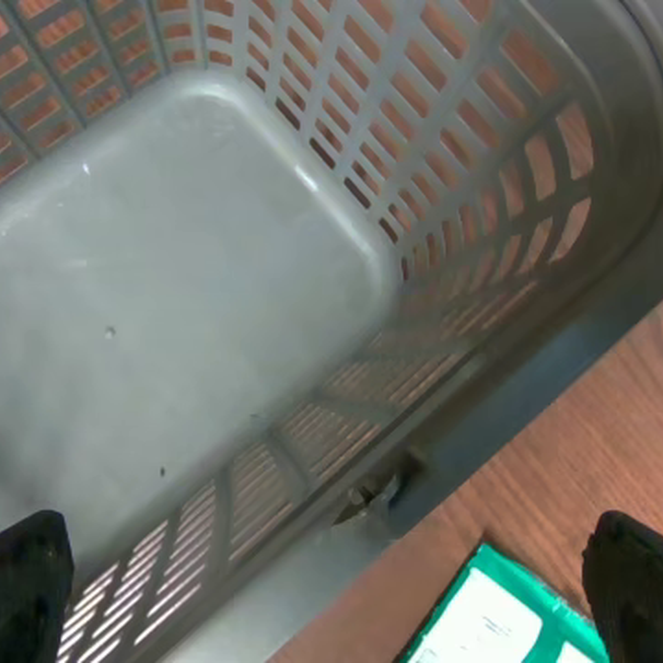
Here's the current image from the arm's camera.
Report the distance the grey plastic shopping basket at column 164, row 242 lies ahead of the fingertips along the gripper's heading. Use centimetres. Format: JSON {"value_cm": 33.0}
Along the gripper's forward direction, how far do the fingertips have left to the green packet? Use centimetres. Format: JSON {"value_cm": 20.9}
Tell me whether the grey plastic shopping basket is left or right of the end effector. Format: JSON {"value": "left"}
What move in the plane at right angles to the fingers makes the tool tip face the green packet head-on? Use centimetres. Format: JSON Count right and up as positive. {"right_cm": 11.9, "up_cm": -28.4}
